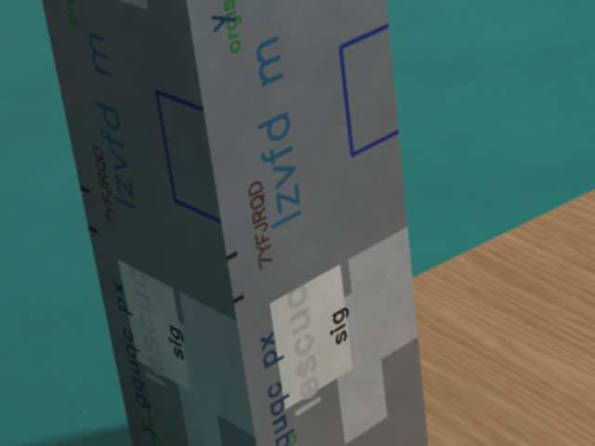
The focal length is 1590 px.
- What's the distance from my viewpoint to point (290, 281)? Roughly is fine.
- around 47 cm
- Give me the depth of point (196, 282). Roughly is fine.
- around 46 cm
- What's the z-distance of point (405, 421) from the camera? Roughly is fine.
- around 52 cm
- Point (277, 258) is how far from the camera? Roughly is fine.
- around 46 cm
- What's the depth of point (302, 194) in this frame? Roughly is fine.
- around 46 cm
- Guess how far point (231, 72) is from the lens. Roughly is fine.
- around 43 cm
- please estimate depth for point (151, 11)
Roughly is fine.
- around 42 cm
